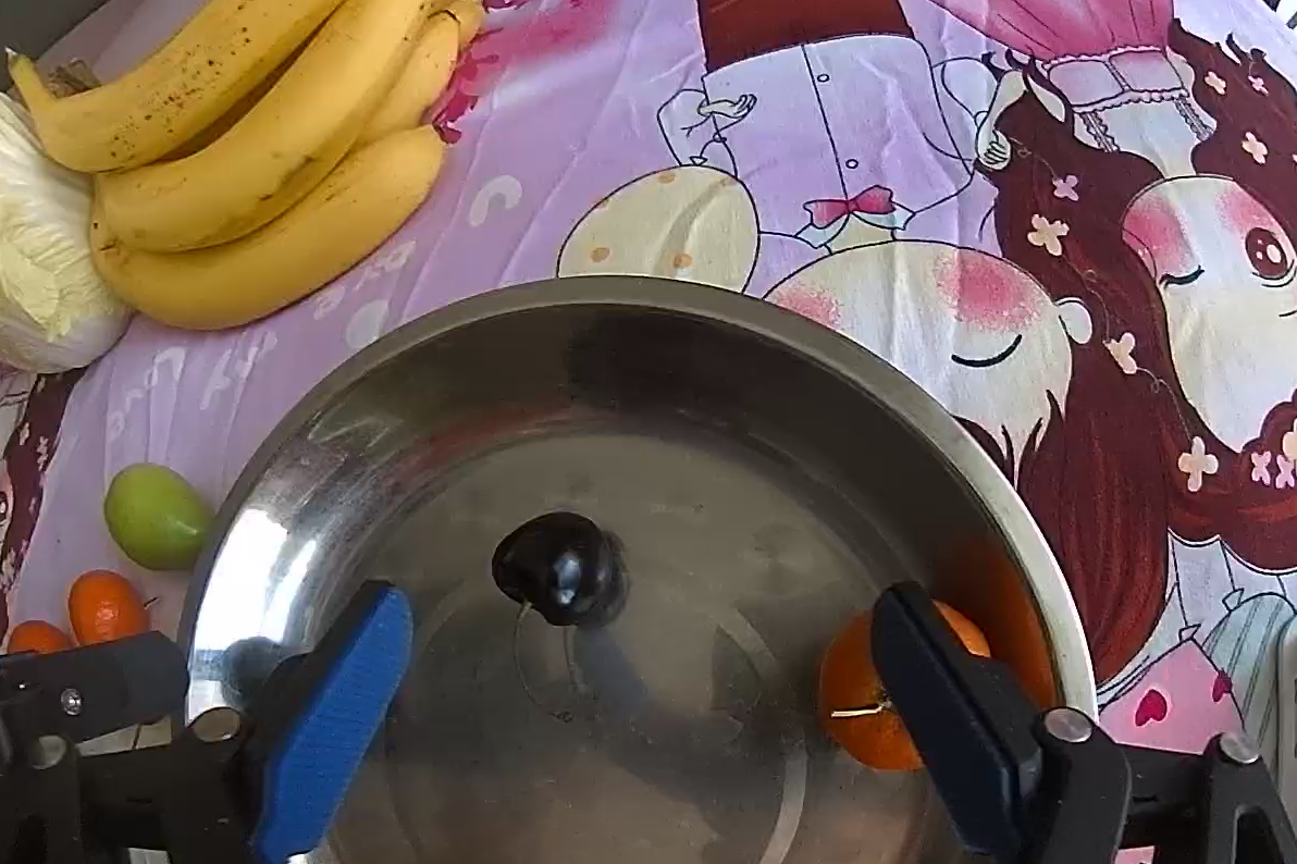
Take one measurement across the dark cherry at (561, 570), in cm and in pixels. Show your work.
Real size ≈ 2.5 cm
Edges: (537, 610), (591, 521)
Size in the image = √((591 - 537)² + (610 - 521)²) = 104 px
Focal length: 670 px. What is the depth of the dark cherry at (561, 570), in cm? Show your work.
Distance from the camera = focal length · real size / size in the image = 670 · 2.5 / 104 = 16.1 cm
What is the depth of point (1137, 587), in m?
0.12
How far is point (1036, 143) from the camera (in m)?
0.17
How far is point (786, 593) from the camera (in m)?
0.15
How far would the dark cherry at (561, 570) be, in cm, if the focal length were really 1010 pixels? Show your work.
Distance from the camera = focal length · real size / size in the image = 1010 · 2.5 / 104 = 24.3 cm
